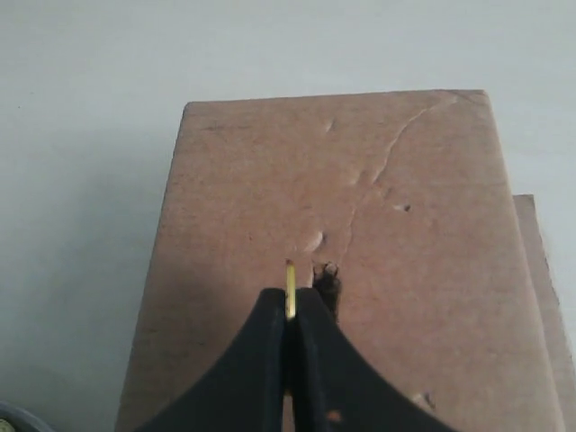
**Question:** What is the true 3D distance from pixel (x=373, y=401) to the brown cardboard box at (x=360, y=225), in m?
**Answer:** about 0.099 m

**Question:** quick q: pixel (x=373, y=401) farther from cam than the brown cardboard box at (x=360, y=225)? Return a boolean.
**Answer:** false

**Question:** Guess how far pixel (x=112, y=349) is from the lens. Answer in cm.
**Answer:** about 25.9 cm

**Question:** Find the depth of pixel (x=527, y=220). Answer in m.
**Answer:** about 0.262 m

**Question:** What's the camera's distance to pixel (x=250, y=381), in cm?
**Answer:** about 7.4 cm

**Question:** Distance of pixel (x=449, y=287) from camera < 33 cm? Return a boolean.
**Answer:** true

